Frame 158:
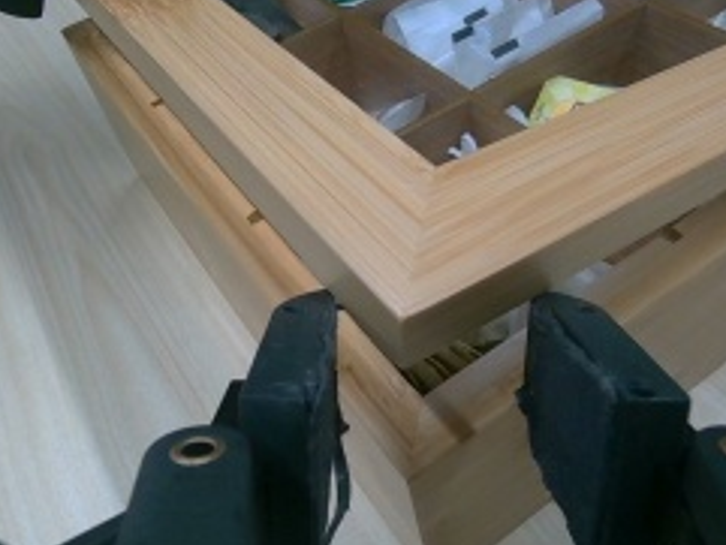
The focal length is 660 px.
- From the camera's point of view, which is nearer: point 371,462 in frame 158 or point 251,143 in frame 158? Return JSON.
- {"answer": "point 251,143 in frame 158"}
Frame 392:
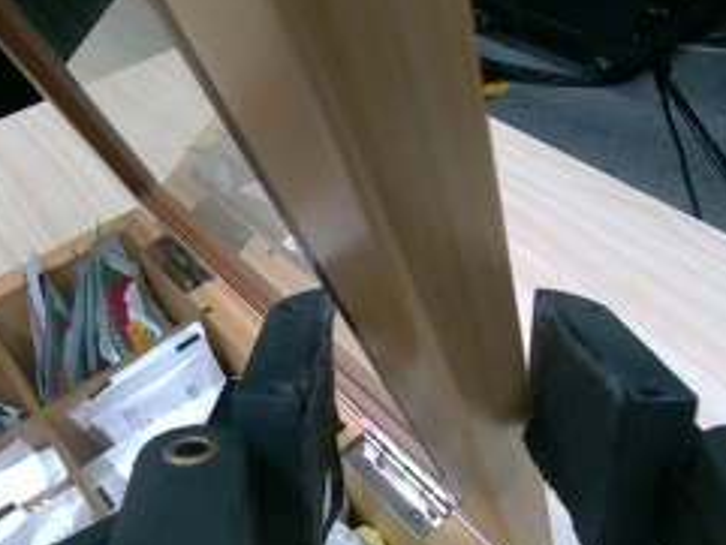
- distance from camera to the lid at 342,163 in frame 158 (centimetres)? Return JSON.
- {"answer_cm": 10.1}
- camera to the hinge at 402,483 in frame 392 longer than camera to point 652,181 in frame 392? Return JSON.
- {"answer": false}
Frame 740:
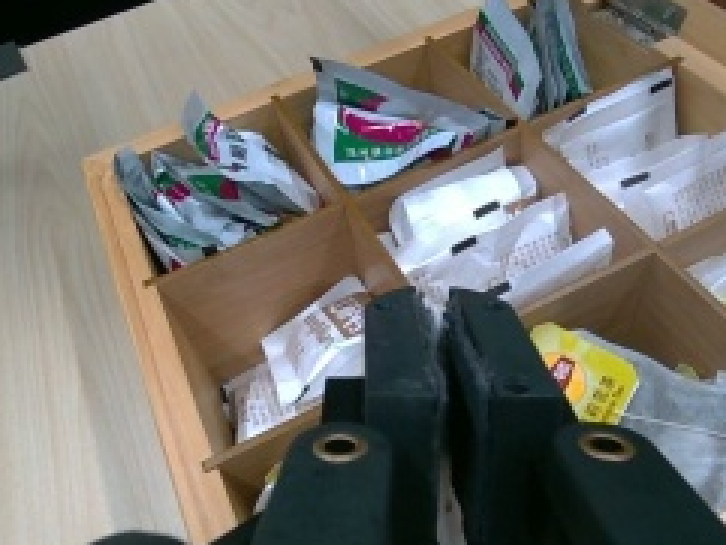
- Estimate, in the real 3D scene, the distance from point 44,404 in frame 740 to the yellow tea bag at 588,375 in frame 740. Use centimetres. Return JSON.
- {"answer_cm": 22.2}
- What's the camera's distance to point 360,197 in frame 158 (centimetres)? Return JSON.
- {"answer_cm": 9.6}
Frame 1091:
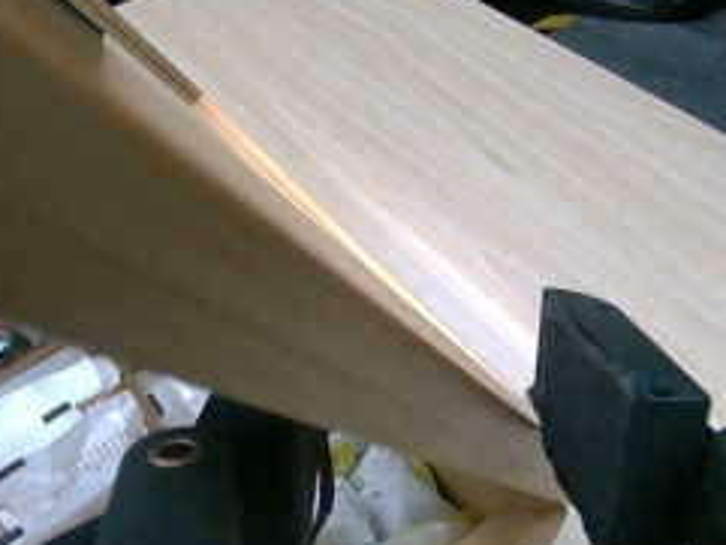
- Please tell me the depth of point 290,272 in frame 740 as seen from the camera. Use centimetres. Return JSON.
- {"answer_cm": 23.1}
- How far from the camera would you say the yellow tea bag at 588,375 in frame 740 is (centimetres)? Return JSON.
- {"answer_cm": 17.9}
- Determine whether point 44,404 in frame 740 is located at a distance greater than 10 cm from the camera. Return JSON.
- {"answer": true}
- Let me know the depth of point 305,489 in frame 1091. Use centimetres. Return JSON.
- {"answer_cm": 7.7}
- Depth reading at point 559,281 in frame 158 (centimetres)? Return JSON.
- {"answer_cm": 9.8}
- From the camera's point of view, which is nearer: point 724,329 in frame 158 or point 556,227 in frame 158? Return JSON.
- {"answer": "point 556,227 in frame 158"}
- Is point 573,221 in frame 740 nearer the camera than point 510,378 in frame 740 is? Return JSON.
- {"answer": false}
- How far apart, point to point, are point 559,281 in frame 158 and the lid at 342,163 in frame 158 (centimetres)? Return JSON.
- {"answer_cm": 3.7}
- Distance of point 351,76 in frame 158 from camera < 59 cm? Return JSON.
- {"answer": true}
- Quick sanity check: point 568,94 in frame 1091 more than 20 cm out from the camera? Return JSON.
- {"answer": true}
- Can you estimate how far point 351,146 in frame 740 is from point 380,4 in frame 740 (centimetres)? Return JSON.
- {"answer_cm": 23.5}
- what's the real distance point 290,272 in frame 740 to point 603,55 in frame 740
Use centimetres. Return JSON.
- {"answer_cm": 16.4}
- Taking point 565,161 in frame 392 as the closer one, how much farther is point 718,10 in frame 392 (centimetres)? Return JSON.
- {"answer_cm": 130.7}
